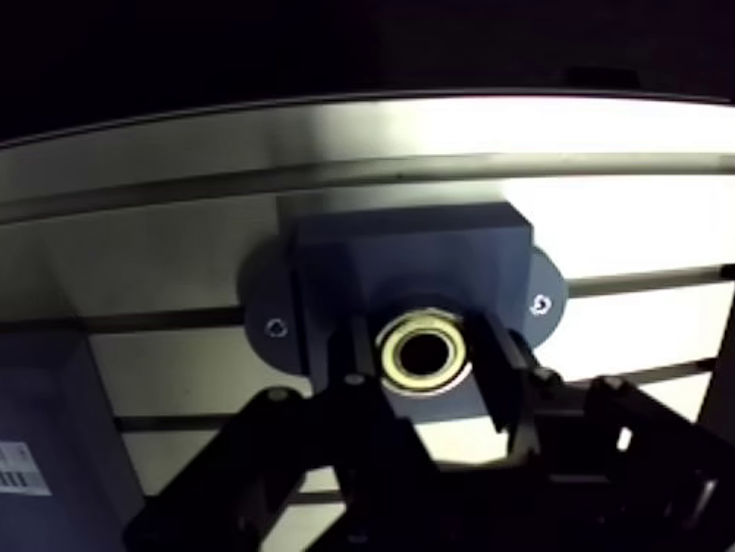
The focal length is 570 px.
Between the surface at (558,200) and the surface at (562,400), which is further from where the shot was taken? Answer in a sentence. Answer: It's the surface at (558,200).
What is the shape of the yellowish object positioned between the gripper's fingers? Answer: It is ring-shaped, with a round opening in the center.
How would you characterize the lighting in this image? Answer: Uneven, with bright glare and deep shadows.
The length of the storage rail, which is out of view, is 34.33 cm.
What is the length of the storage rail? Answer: The length of the storage rail is 34.33 cm.
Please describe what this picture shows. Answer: A dark gripper is positioned around a dark blue block-shaped fixture holding a yellowish ring, which is mounted on a slotted metallic surface.
